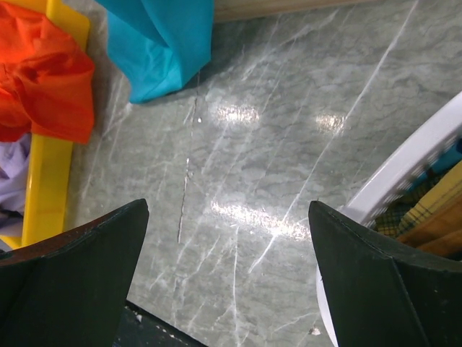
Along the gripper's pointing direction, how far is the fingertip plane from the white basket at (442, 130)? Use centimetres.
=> 2.6 centimetres in the pointing direction.
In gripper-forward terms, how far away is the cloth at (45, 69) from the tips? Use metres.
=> Looks like 0.243 metres.
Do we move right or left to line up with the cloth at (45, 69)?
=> Should be left.
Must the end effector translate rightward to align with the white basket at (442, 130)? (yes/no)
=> yes
